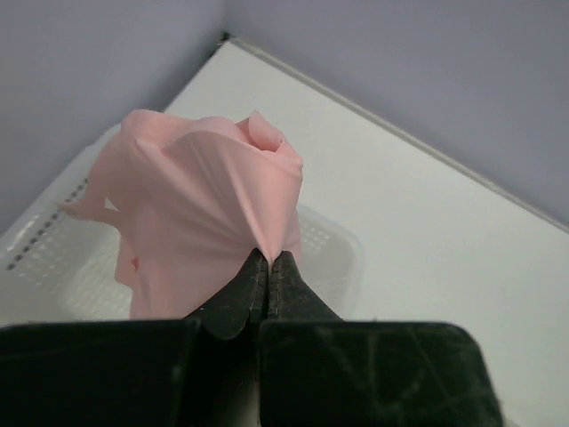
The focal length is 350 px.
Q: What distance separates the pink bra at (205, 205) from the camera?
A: 16.0 cm.
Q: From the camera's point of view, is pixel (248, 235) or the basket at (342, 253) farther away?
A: The basket at (342, 253).
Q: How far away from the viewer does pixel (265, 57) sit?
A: 66.2 cm.
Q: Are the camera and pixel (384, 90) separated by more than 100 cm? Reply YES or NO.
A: NO.
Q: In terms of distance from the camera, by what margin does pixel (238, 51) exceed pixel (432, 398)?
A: 62.1 cm.
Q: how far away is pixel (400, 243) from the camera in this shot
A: 57.0 cm.
